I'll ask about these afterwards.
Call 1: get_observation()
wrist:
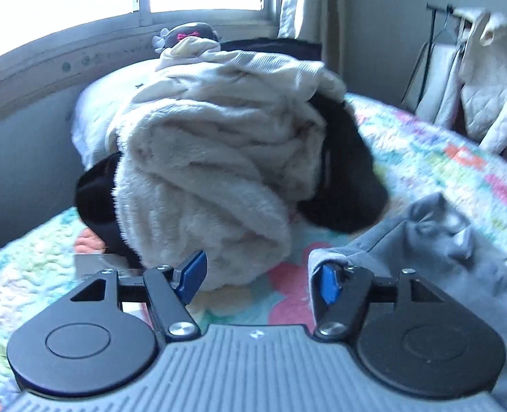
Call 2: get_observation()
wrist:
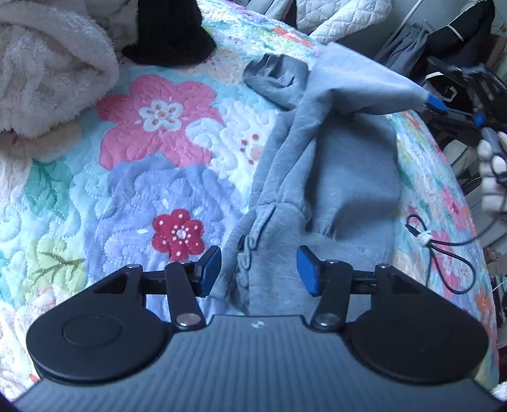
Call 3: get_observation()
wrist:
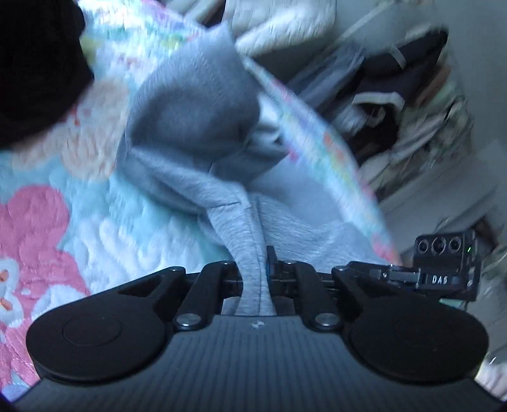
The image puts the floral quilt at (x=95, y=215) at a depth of 149 millimeters.
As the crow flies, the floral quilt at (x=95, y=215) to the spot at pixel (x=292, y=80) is 1217 millimeters.
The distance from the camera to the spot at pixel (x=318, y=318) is 60 millimeters.
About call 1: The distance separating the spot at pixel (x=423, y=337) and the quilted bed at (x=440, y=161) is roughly 694 millimeters.
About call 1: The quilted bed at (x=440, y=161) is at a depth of 547 millimeters.
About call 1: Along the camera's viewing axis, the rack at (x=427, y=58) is 879 millimeters out.
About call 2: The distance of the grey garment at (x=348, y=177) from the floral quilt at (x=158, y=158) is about 217 millimeters.
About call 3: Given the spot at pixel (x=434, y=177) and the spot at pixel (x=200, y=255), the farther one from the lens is the spot at pixel (x=434, y=177).
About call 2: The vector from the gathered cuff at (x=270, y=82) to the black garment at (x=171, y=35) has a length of 176 millimeters.
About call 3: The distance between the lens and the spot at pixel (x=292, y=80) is 1142 millimeters.
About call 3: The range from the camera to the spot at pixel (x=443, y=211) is 2294 millimeters.
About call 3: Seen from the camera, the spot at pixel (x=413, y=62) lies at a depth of 871 millimeters.
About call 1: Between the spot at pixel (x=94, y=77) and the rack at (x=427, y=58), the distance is 1422 millimeters.
